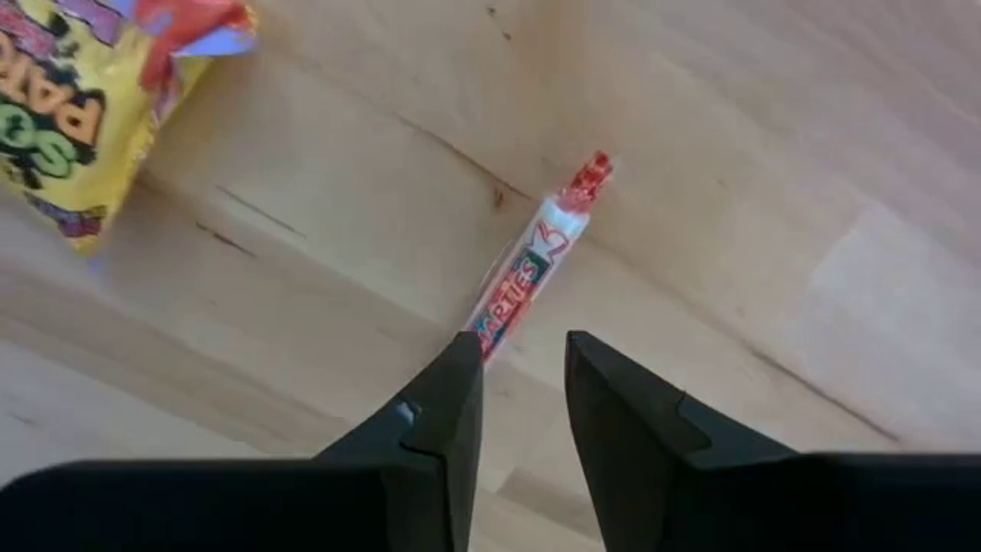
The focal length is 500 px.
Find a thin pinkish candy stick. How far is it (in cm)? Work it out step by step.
Pixel: (534, 262)
Opposite edges: (518, 239), (557, 266)
Size in pixels = sqrt((557 - 518)^2 + (266 - 239)^2) = 47 px
True size ≈ 1.3 cm
Distance from the camera = focal length * true size / size in pixels = 500 * 1.3 / 47 = 13.8 cm
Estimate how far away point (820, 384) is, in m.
0.145
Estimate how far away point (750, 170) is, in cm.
12.5
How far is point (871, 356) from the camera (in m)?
0.141
